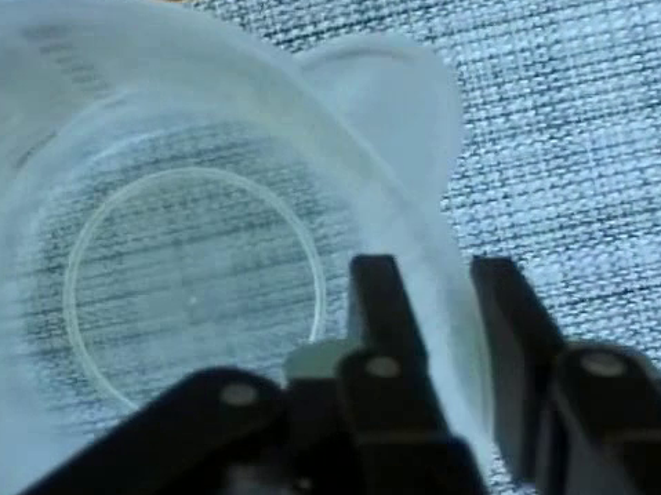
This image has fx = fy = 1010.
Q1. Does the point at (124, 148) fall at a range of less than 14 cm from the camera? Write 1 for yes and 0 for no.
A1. 0

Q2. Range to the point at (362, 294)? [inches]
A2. Around 6.2 in.

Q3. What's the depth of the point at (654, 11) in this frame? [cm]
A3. Around 27.1 cm.

